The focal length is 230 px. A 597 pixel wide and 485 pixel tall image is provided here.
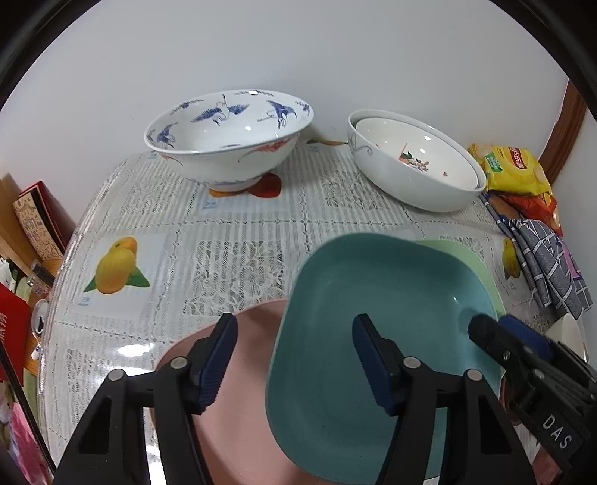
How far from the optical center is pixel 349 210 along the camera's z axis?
23.6 centimetres

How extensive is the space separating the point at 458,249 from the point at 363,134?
0.633 ft

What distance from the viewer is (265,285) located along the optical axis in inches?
7.10

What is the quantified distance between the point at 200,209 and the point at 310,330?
174 millimetres

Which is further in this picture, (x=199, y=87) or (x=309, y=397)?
(x=199, y=87)

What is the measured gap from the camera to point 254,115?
261 mm

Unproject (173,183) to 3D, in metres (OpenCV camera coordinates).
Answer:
(-0.151, -0.095, 0.247)

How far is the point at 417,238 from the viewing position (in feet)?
0.719

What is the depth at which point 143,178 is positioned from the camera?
9.94 inches

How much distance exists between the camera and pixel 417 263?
136 mm

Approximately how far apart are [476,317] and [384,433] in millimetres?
89

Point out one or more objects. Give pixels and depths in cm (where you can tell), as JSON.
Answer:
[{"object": "light green plate", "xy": [466, 257]}, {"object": "blue-crane bowl", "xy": [228, 134], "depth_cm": 26.7}, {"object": "pink plate", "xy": [243, 403], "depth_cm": 12.8}, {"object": "teal square plate", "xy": [376, 318]}]

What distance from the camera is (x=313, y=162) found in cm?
28.5

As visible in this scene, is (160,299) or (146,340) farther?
(160,299)

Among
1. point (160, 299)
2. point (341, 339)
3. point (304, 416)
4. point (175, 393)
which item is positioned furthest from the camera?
point (160, 299)

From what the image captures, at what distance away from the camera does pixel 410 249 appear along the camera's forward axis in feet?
0.443

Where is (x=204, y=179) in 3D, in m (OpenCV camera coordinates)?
(-0.084, -0.074, 0.192)

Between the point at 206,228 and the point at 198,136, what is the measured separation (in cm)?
14.2
